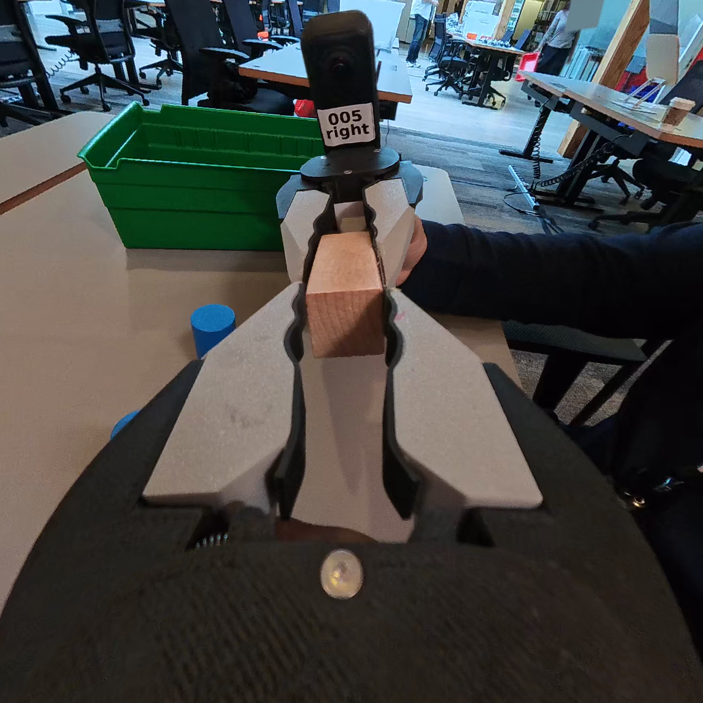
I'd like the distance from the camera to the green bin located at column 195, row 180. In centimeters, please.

Somewhere near 33.7 centimetres.

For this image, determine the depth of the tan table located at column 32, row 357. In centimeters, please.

About 27.7 centimetres from the camera.

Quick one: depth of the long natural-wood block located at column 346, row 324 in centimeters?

Its depth is about 13.8 centimetres.

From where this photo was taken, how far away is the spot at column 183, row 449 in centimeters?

7.2 centimetres.

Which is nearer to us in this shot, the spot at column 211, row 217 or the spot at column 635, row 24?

I'd say the spot at column 211, row 217.

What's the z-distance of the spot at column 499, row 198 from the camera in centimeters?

The depth is 272.9 centimetres.

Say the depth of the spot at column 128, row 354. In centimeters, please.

Approximately 29.2 centimetres.

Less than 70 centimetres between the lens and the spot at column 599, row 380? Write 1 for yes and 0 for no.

0

